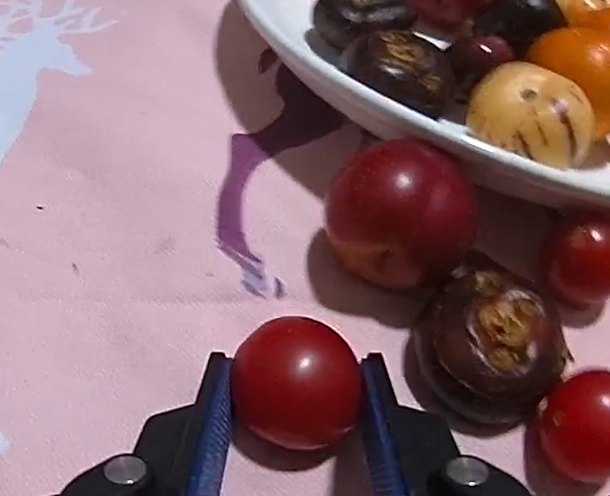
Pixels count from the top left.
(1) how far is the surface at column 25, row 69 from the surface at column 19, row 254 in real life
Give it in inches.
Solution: The straight-line distance between the surface at column 19, row 254 and the surface at column 25, row 69 is 3.8 in.
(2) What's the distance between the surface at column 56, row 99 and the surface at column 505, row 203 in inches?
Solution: The 3D distance between the surface at column 56, row 99 and the surface at column 505, row 203 comes to 6.7 in.
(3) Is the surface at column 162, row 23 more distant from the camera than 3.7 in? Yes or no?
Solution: yes
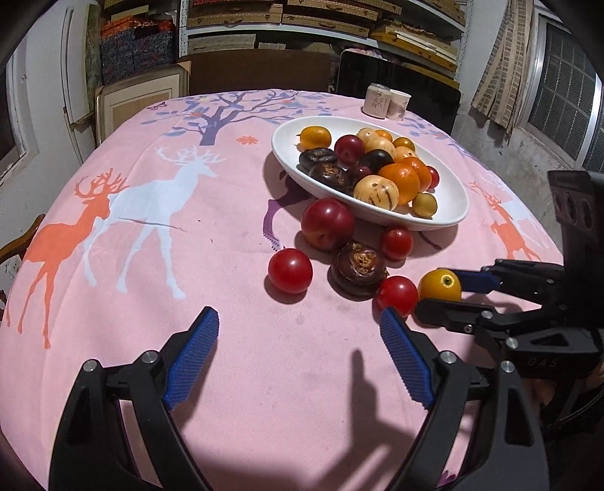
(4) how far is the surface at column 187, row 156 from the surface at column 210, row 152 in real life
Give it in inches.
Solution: The straight-line distance between the surface at column 210, row 152 and the surface at column 187, row 156 is 1.2 in.
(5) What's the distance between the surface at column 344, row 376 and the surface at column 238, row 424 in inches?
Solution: The 3D distance between the surface at column 344, row 376 and the surface at column 238, row 424 comes to 2.7 in.
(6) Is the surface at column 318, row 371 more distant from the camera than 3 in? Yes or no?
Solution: yes
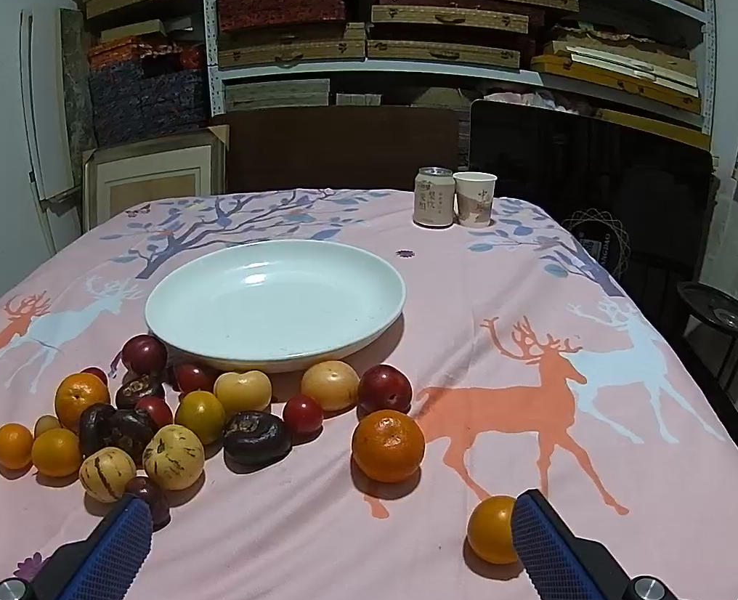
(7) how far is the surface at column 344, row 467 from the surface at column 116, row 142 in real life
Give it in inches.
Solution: The straight-line distance between the surface at column 116, row 142 and the surface at column 344, row 467 is 74.6 in.
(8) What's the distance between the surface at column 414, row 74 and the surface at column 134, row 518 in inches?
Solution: The 3D distance between the surface at column 414, row 74 and the surface at column 134, row 518 comes to 66.2 in.
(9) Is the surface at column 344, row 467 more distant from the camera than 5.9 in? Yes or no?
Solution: yes
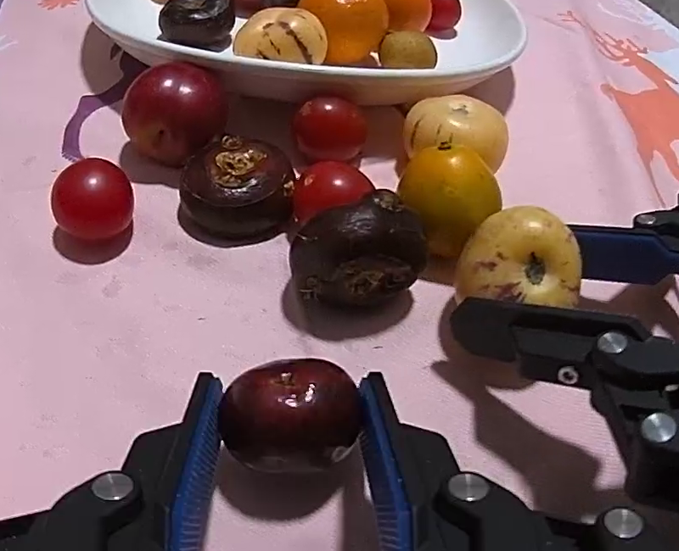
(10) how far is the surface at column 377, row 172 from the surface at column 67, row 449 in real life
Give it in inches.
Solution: The straight-line distance between the surface at column 67, row 449 and the surface at column 377, row 172 is 6.1 in.
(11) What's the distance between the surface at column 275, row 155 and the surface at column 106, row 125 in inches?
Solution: The 3D distance between the surface at column 275, row 155 and the surface at column 106, row 125 comes to 3.5 in.
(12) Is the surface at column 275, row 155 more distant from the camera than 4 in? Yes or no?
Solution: yes
